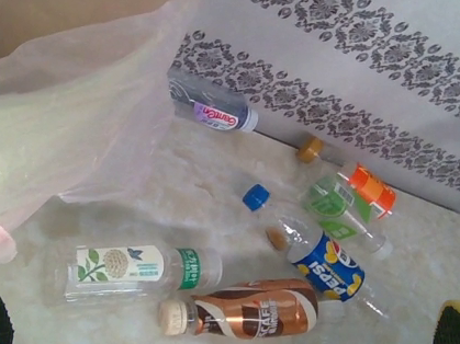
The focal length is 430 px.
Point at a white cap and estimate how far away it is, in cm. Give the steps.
Position in the image: (172, 310)
Edge pixels: (173, 299), (173, 334)
Size in pixels = 334 - 299 = 35 px
Real size ≈ 3.2 cm
Depth = focal length × real size / size in pixels = 430 × 3.2 / 35 = 39.3 cm
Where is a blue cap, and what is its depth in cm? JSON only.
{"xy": [255, 198], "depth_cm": 50.8}
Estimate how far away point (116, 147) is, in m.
0.200
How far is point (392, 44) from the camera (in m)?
0.495
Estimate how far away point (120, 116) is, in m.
0.161
